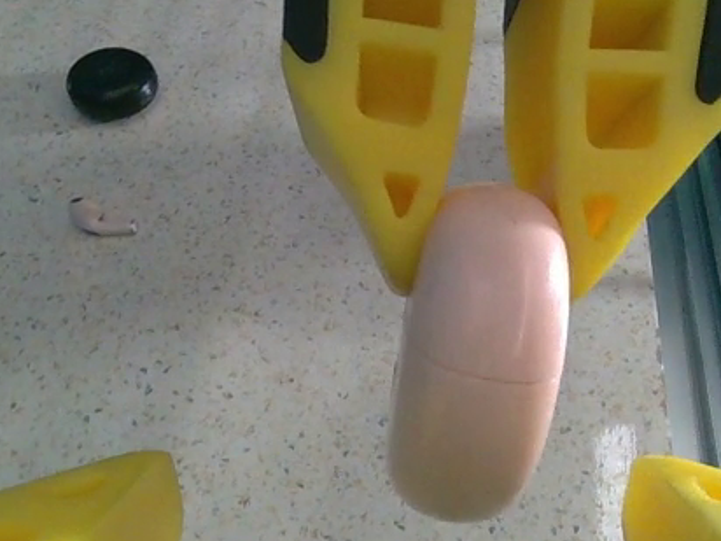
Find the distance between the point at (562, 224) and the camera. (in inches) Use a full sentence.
Judging by eye, the point at (562, 224) is 3.7 in from the camera.

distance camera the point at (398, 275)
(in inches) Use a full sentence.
The point at (398, 275) lies at roughly 3.8 in from the camera.

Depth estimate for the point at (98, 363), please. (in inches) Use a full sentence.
The point at (98, 363) has a depth from the camera of 12.0 in.

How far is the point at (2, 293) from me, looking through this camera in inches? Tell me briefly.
The scene depth at the point at (2, 293) is 12.7 in.

